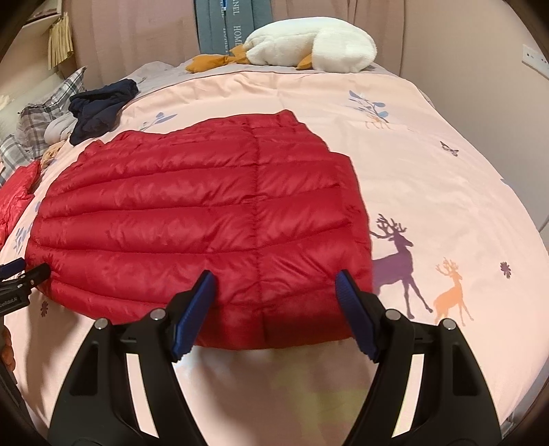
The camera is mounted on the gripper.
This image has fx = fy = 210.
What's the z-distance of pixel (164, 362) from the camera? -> roughly 4.8cm
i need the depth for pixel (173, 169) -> roughly 15.7cm
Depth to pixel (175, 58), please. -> roughly 97.4cm
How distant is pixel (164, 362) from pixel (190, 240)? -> roughly 9.1cm
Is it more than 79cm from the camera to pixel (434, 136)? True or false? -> false
